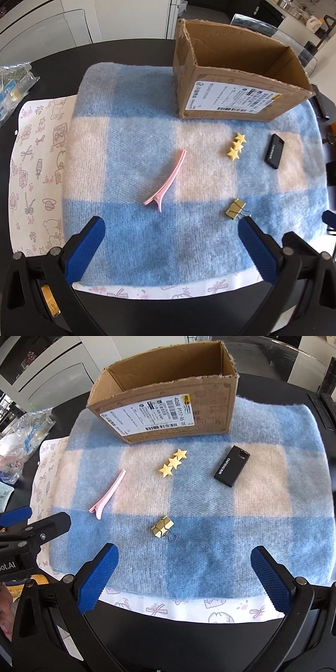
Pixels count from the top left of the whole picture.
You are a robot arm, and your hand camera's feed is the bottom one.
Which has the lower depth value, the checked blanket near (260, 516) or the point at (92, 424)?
checked blanket near (260, 516)

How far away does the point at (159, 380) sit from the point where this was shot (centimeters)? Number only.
22.9

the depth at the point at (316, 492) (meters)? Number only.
0.188

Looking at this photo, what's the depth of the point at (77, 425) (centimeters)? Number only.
32.4

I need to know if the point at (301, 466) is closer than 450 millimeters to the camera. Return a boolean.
True

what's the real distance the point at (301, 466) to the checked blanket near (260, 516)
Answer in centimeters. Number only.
13.0

